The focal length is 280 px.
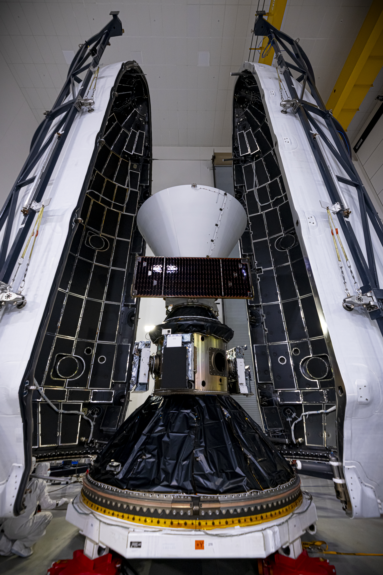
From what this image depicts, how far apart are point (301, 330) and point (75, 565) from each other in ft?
13.2

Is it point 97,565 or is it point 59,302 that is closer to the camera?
point 97,565

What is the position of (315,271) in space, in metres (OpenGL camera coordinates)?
(1.27, 0.16, -2.89)

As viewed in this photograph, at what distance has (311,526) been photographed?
2.60 metres

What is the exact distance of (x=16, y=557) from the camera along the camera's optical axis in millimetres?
2598

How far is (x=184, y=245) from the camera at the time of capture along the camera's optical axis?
4359 mm

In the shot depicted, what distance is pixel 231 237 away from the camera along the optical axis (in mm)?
4707

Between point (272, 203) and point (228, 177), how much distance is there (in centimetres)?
359

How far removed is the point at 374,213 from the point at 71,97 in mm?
4877

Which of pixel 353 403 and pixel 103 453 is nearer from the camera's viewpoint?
pixel 353 403

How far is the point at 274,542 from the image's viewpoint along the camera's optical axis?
2.07 meters

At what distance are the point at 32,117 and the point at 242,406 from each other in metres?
9.69

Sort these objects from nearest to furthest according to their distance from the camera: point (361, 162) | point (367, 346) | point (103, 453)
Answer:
point (367, 346) → point (103, 453) → point (361, 162)

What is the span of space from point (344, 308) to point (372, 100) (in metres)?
8.04

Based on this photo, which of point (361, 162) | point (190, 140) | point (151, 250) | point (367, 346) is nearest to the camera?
point (367, 346)

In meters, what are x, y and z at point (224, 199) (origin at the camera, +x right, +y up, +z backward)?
(0.53, 1.41, -4.55)

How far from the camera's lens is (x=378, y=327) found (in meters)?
2.61

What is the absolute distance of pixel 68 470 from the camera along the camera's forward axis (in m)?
3.83

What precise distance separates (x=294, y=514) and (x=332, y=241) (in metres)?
2.58

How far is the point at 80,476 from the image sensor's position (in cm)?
396

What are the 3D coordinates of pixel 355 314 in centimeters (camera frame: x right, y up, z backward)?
(156, -25, -269)

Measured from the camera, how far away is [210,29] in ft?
22.8
